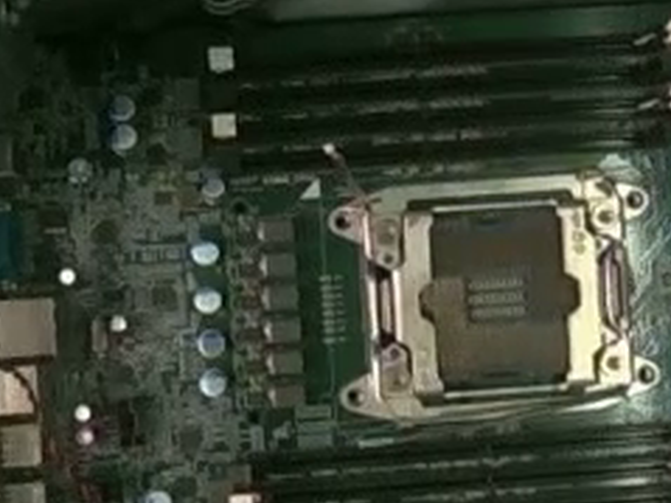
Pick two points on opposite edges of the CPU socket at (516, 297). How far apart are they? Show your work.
Real span ~ 8.5 cm
Edges: (365, 307), (629, 290)
Apparent span = sqrt((629 - 365)**2 + (307 - 290)**2) = 265 px
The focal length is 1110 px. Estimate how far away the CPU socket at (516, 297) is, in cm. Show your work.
Depth = focal length * real span / apparent span = 1110 * 8.5 / 265 = 35.6 cm
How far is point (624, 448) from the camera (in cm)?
35.3
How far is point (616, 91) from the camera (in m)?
0.350
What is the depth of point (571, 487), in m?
0.353
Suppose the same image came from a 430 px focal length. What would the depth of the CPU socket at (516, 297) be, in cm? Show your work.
Depth = focal length * real span / apparent span = 430 * 8.5 / 265 = 13.8 cm
